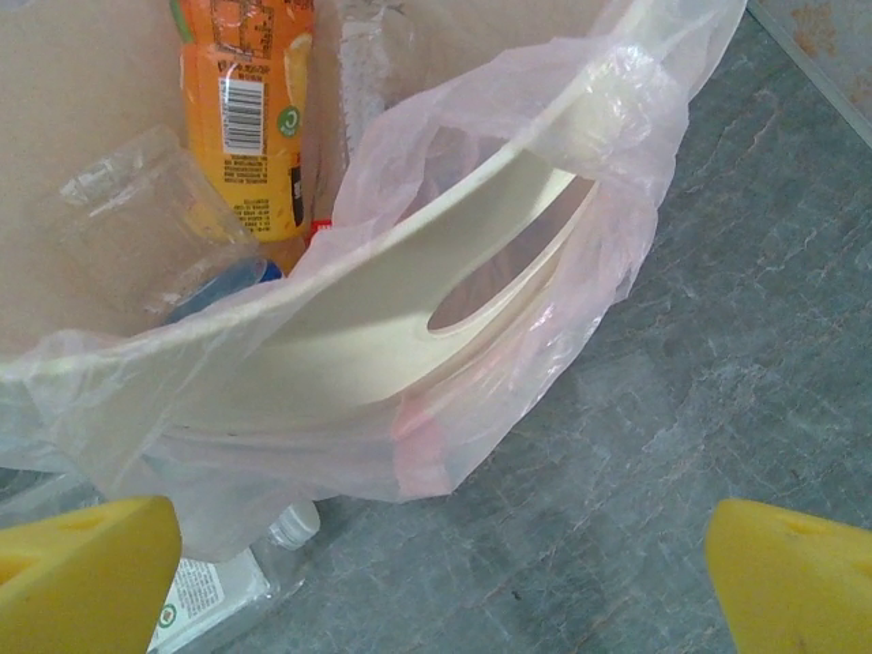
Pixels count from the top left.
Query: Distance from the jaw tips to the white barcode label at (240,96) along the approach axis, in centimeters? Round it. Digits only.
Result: 20
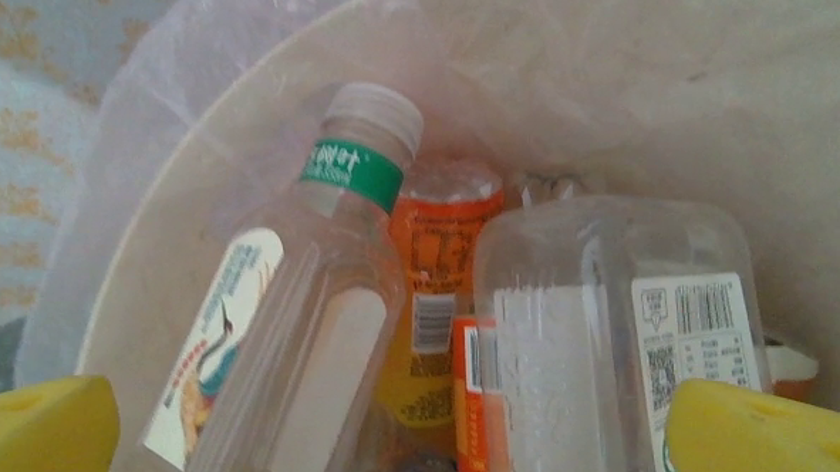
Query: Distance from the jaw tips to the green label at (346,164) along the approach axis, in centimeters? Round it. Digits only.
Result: 12
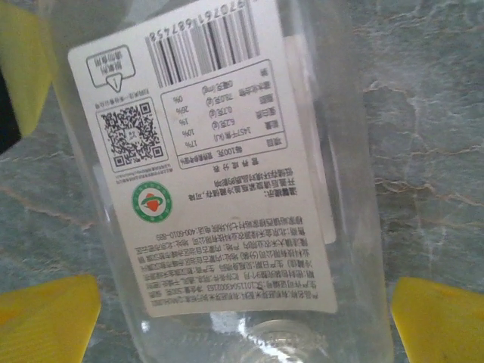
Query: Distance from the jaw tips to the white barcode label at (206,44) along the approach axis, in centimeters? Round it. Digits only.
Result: 7
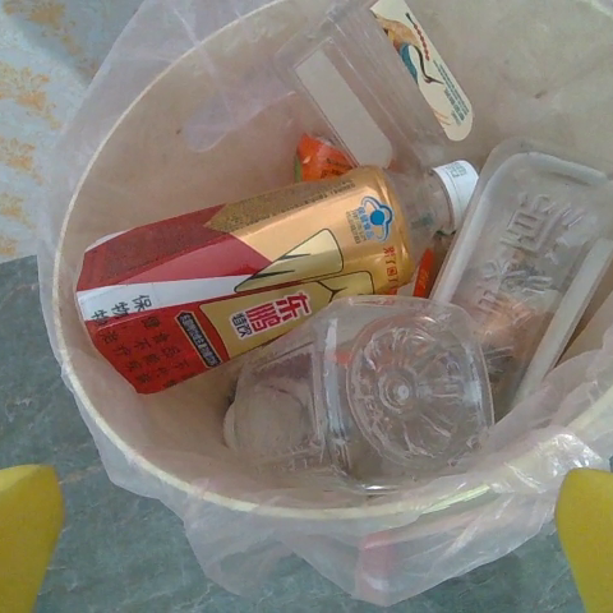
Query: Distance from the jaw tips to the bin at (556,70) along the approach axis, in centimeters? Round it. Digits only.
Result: 19
